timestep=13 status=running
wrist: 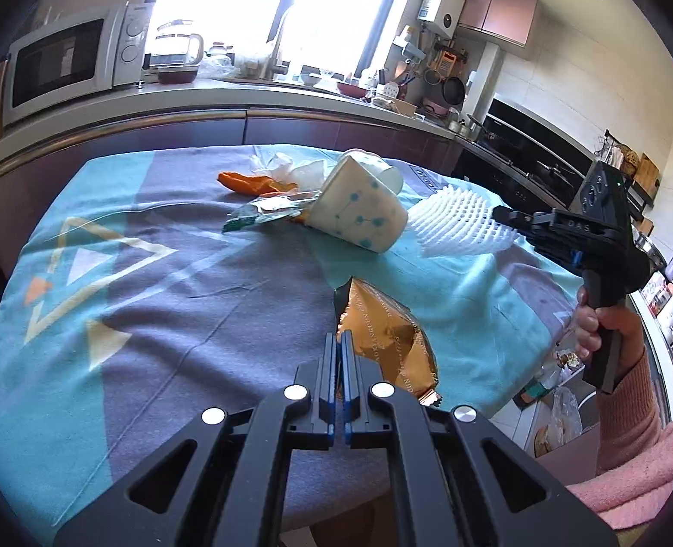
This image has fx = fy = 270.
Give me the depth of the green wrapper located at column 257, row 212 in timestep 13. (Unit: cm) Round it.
around 19 cm

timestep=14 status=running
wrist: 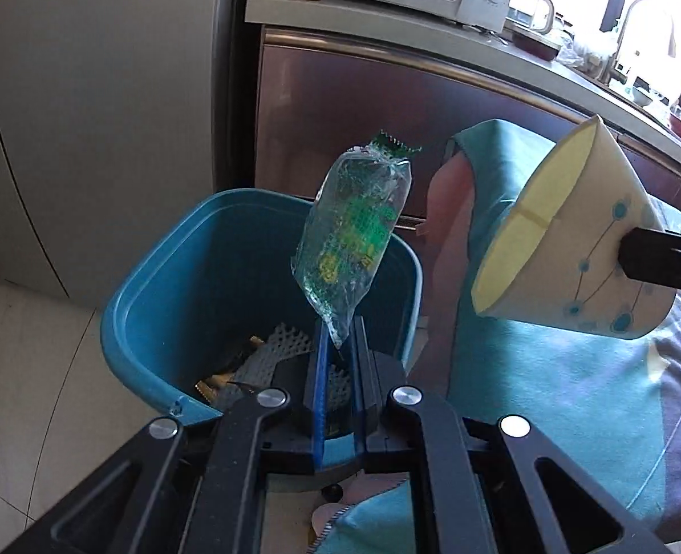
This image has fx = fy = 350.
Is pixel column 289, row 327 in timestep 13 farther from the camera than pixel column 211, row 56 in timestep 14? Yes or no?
no

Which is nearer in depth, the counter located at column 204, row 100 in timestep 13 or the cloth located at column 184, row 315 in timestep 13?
the cloth

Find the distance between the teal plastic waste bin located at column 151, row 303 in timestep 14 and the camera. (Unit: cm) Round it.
around 23 cm

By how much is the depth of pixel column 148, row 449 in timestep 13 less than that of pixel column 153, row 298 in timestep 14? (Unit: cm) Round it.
15 cm

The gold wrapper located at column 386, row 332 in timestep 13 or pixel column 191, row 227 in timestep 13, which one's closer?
the gold wrapper located at column 386, row 332 in timestep 13

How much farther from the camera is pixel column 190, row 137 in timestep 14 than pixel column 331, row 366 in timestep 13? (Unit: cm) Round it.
37 cm

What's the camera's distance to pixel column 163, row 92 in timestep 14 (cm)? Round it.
around 41 cm

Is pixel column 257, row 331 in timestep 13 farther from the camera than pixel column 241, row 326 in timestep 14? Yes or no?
no

